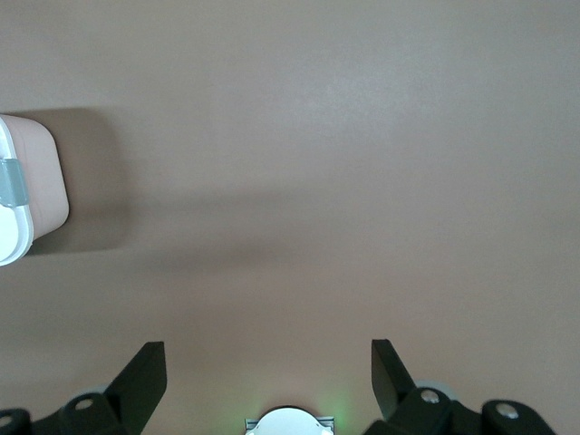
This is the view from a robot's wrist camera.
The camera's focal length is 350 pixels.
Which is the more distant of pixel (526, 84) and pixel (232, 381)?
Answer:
Pixel (232, 381) lies farther out.
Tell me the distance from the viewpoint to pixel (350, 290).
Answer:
It's roughly 0.663m from the lens.
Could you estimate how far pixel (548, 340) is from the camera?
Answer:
That's 0.677m.
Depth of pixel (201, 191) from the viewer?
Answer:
Close to 0.628m.
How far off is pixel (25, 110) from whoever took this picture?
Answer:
About 0.600m.
